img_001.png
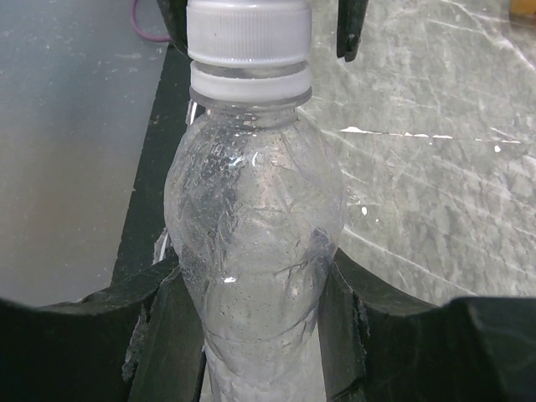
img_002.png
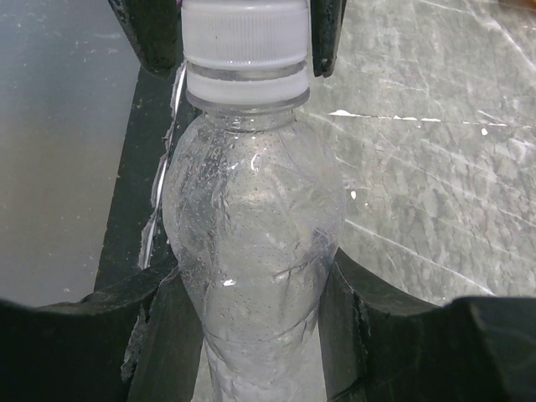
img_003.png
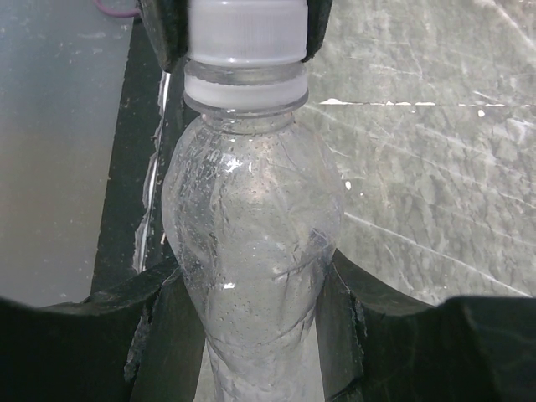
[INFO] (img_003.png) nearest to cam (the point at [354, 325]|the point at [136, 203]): point at [354, 325]
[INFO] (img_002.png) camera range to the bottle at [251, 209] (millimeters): 83
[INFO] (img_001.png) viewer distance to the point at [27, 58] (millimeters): 448
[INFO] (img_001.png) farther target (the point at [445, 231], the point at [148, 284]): point at [445, 231]
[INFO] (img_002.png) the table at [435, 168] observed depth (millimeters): 320
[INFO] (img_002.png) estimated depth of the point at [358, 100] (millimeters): 344
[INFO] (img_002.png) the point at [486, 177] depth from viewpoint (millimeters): 312
